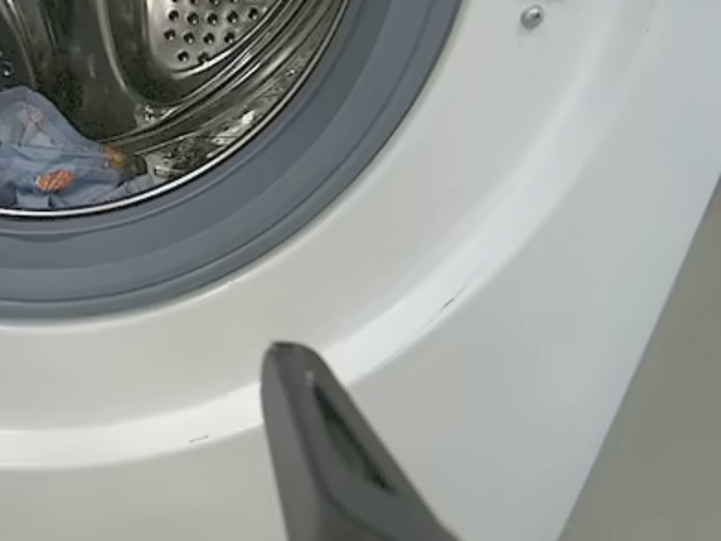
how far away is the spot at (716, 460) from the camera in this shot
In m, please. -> 0.862 m
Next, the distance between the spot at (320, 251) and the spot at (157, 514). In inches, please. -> 6.4 in
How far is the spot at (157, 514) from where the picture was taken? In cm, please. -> 46.2 cm
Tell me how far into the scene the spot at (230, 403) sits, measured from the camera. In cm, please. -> 44.9 cm
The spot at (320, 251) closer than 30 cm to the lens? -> no
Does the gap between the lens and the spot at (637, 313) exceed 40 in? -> no
